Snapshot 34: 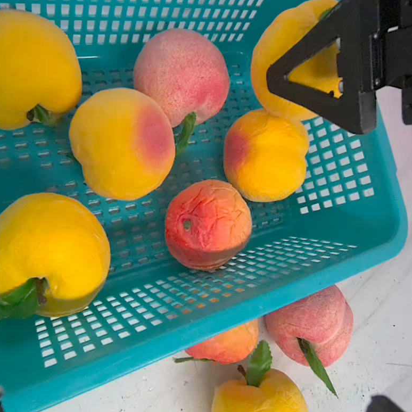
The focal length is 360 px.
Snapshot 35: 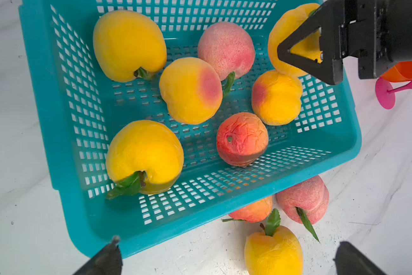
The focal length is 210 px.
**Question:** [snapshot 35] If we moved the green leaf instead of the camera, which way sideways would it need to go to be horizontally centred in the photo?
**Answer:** left

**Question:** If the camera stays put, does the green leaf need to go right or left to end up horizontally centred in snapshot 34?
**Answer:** left

